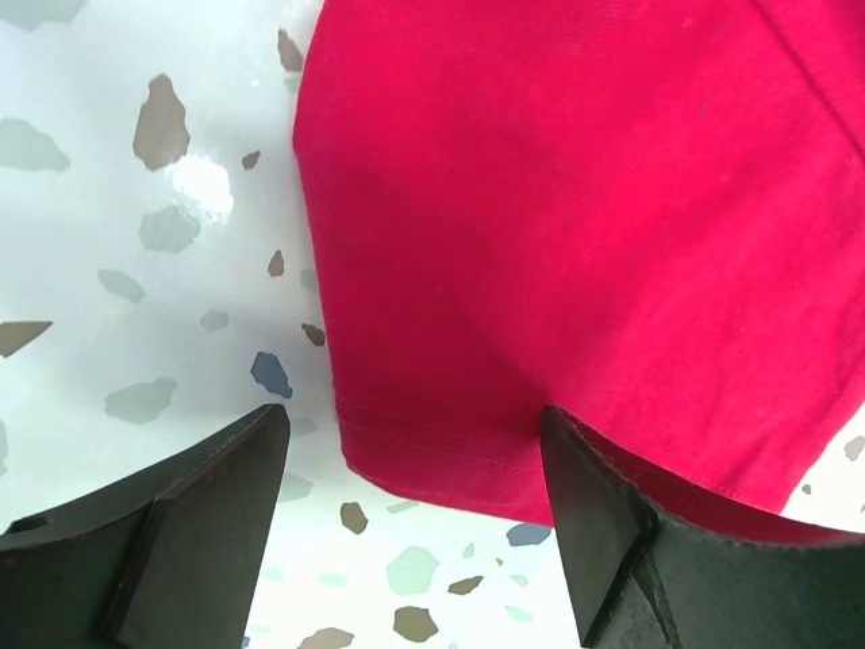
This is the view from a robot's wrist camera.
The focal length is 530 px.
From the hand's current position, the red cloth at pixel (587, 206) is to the right.
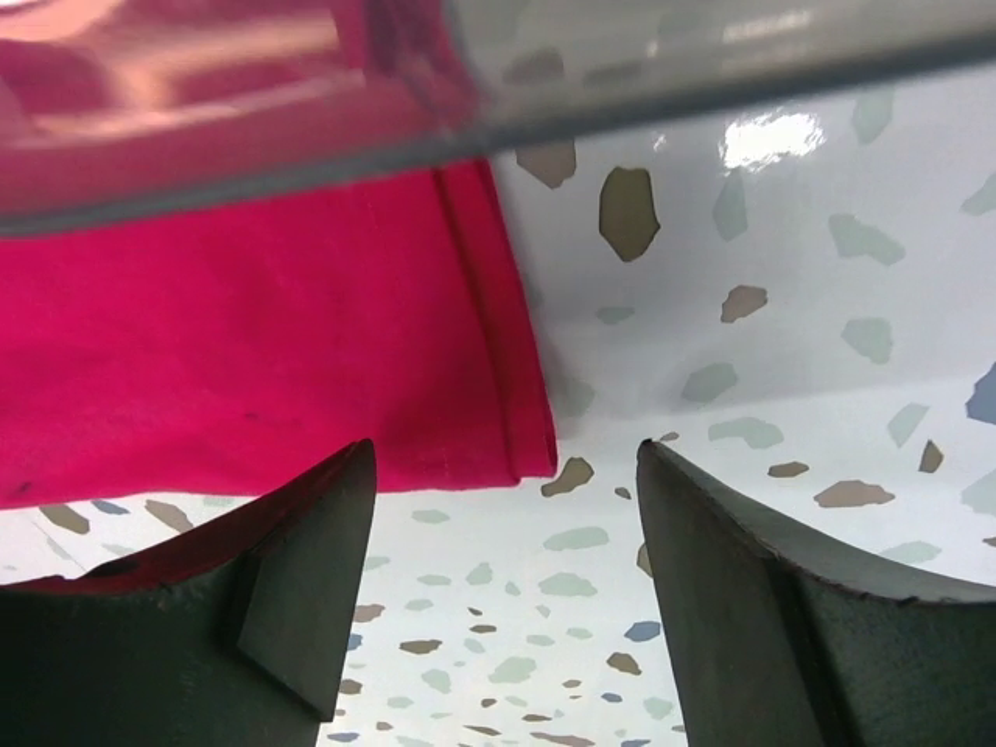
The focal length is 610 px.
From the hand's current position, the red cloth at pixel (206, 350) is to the left.
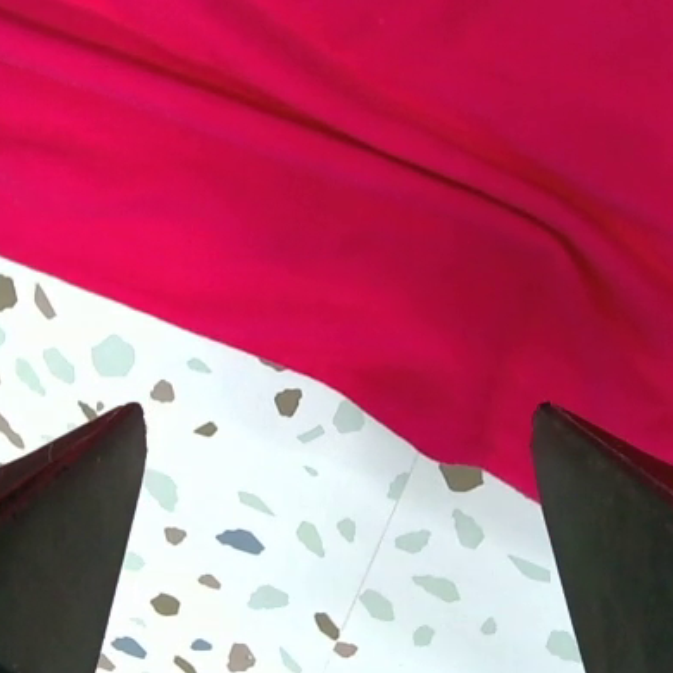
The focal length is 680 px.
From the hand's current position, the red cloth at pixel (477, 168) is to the right.
